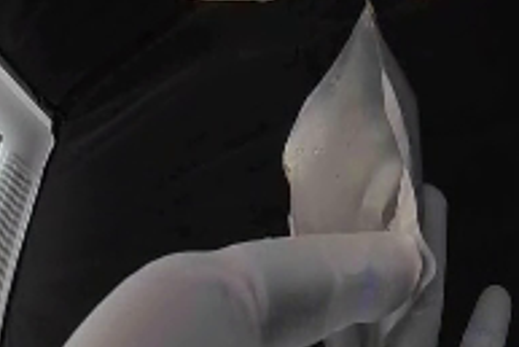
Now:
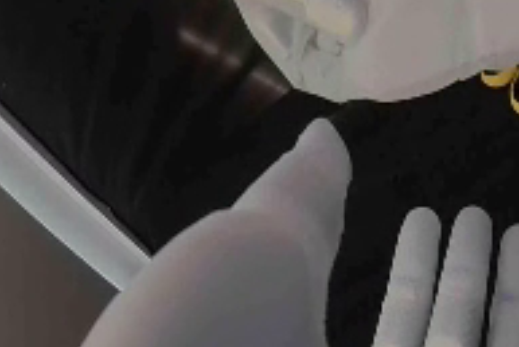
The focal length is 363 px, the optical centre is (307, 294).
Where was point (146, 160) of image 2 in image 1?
out of view
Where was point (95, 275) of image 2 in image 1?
out of view
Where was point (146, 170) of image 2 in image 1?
[38, 4]
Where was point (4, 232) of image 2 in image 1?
out of view
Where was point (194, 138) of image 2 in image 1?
out of view
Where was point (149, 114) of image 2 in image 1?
out of view
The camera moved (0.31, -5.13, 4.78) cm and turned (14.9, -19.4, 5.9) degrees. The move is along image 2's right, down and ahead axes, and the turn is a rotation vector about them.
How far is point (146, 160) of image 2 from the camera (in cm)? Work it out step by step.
In image 1: out of view, so can't triangulate
Depth ≈ 131.8 cm
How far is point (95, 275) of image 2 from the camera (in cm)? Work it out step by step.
In image 1: out of view, so can't triangulate
Depth ≈ 136.9 cm
